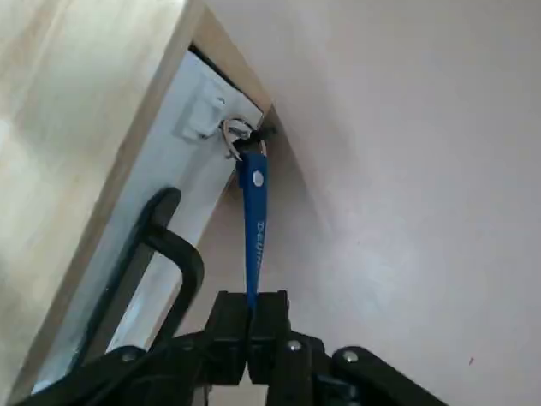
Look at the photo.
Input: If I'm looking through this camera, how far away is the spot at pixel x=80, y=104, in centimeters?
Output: 9.7cm
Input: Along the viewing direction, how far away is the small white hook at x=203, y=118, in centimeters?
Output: 13.6cm
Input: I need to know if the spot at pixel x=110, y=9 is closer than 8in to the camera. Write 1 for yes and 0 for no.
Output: 1
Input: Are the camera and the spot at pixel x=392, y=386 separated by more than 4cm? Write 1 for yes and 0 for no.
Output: 1
